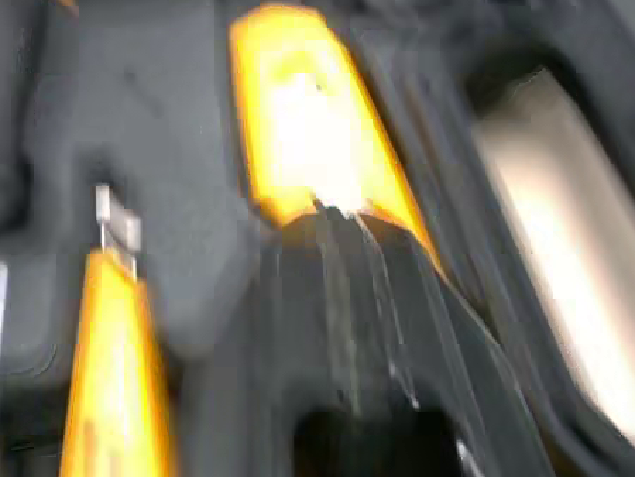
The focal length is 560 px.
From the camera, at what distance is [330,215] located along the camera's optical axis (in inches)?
2.73

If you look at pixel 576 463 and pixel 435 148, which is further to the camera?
pixel 435 148

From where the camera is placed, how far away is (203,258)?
93 mm

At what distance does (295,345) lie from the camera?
60 millimetres

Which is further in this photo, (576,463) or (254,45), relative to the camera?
(254,45)

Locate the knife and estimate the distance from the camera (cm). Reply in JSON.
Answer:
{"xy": [304, 133], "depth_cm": 9.8}

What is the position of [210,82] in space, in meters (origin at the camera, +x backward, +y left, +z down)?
(-0.117, 0.023, -0.033)

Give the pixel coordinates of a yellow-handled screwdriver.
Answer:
(106, 415)

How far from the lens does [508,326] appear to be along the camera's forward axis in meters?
0.082

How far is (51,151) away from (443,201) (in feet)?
0.255

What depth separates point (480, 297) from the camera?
0.283 ft

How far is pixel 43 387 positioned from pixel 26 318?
12mm

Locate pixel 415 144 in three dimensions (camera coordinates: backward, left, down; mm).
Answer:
(-100, -18, -17)

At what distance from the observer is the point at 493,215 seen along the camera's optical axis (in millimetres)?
91

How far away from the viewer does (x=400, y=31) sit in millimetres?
117

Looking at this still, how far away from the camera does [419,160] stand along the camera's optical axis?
99 mm

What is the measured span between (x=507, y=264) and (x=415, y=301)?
0.032 meters

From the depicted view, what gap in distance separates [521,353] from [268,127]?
5.6cm
